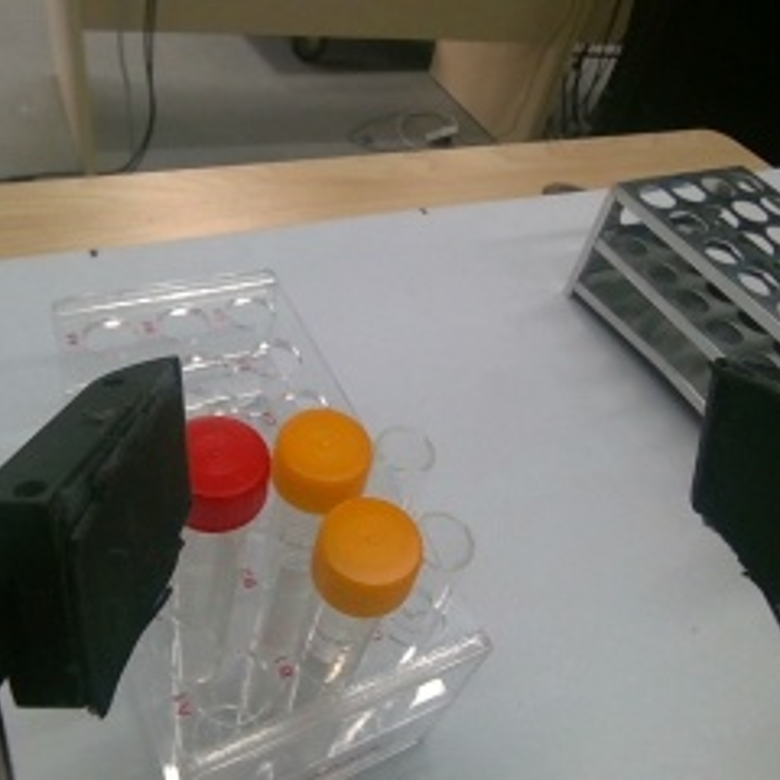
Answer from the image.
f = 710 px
- To pick up the orange cap at (368, 547), how wide is it across? [inches]
= 0.8
- Depth estimate for the red cap at (229, 453), please. [inches]
= 5.3
